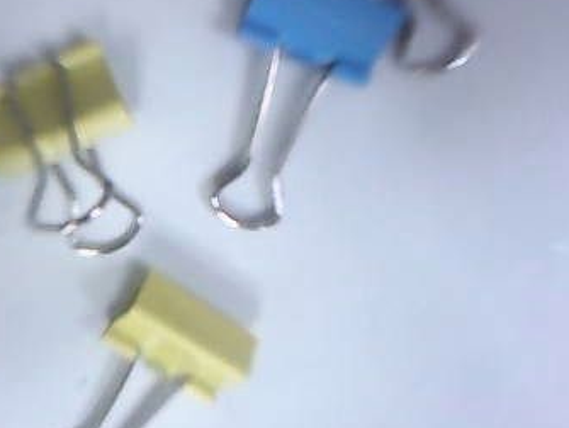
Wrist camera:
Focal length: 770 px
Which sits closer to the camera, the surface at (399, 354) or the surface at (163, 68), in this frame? surface at (163, 68)
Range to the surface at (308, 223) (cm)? 15.0
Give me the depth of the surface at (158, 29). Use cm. 13.5
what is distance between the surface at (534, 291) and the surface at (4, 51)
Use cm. 11.3
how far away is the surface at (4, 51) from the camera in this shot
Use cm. 13.2
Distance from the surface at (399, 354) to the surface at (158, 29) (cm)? 8.1
